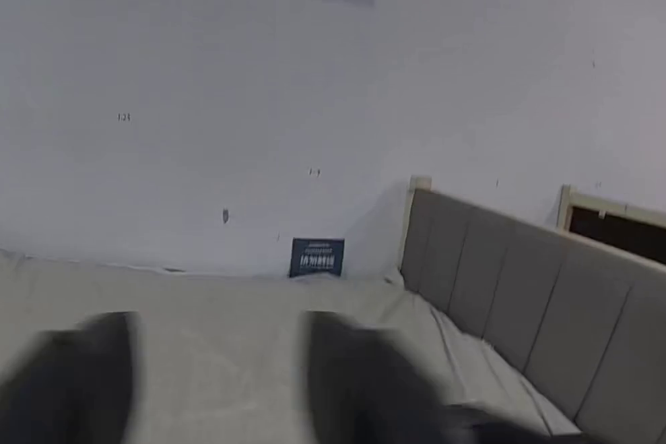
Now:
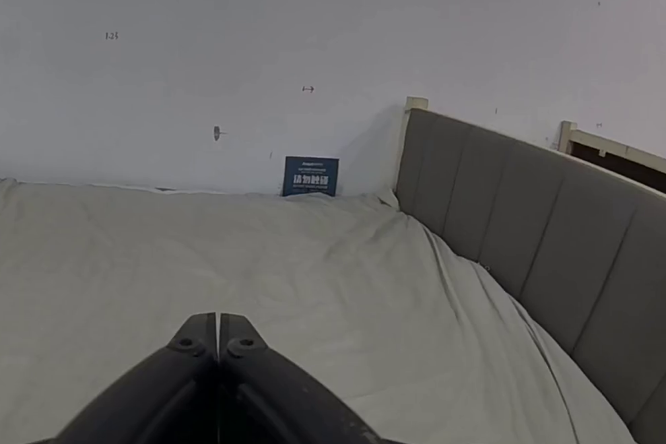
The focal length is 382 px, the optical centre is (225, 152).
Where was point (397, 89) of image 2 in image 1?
[400, 169]
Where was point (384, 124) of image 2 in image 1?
[388, 203]
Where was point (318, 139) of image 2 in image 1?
[323, 220]
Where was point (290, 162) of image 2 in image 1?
[297, 243]
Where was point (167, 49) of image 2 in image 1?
[178, 133]
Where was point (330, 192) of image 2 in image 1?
[337, 272]
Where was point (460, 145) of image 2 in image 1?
[464, 226]
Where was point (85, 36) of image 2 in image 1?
[97, 116]
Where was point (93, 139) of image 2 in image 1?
[103, 218]
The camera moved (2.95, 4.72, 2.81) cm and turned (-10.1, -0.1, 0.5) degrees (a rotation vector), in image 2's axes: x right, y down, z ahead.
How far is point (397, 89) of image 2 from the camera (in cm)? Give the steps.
Match in image 1: (400, 169)
Lens distortion: too large to triangulate
Depth by eye: about 115.4 cm
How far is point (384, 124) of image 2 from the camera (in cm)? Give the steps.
Match in image 1: (388, 203)
Lens distortion: too large to triangulate
Depth by eye: about 117.9 cm
